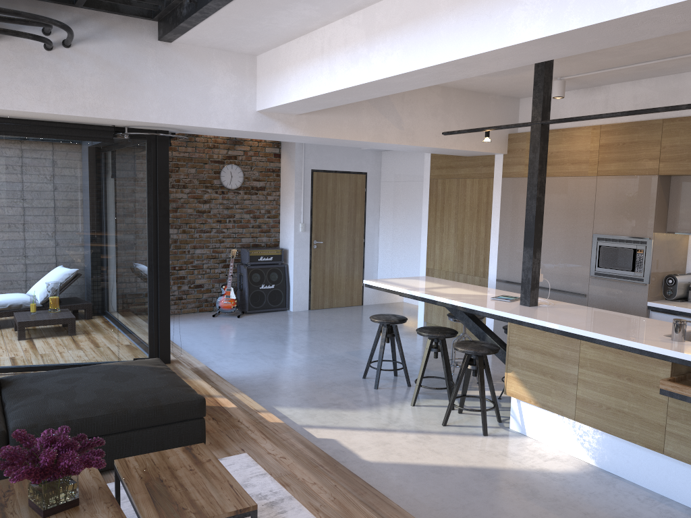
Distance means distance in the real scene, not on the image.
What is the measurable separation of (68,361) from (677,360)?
463 cm

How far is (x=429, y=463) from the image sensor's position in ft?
12.9

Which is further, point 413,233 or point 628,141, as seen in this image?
point 413,233

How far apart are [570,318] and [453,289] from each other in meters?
1.39

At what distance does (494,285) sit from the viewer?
6.89m

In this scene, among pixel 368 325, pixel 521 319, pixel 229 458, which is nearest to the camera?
pixel 229 458

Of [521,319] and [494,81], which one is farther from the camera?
[494,81]

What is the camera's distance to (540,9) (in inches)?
100

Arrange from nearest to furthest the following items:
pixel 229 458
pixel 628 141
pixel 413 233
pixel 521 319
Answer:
pixel 229 458 → pixel 521 319 → pixel 628 141 → pixel 413 233

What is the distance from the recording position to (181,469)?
8.33 ft

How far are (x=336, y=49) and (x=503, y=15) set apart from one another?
1459 millimetres

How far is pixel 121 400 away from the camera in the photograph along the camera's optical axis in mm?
3327

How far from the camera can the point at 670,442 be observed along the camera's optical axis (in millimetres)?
3442

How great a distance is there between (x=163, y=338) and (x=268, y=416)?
1452mm

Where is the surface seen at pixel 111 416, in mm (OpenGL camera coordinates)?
(-1255, -794, -3201)

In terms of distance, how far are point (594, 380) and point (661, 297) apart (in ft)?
6.99

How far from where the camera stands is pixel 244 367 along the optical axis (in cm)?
600

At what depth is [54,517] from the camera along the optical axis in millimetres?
2141

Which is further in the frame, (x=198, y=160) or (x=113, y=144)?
(x=198, y=160)

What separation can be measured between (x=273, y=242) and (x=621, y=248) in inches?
204

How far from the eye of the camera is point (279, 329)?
306 inches

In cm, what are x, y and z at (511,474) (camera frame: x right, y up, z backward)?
(105, -131, -381)

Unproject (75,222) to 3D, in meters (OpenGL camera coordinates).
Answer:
(-2.28, 0.39, -5.04)
